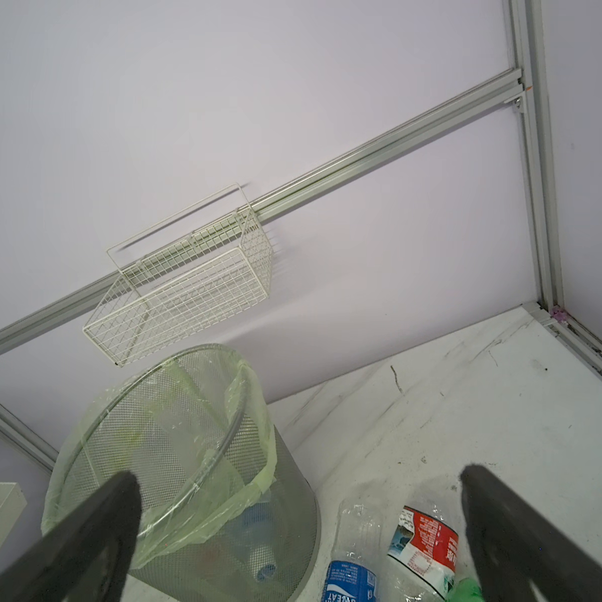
Can you tell me the distance from the gripper's fingers to the bottle near (x=423, y=548)?
Answer:
The straight-line distance between the gripper tips and the bottle near (x=423, y=548) is 16.5 in.
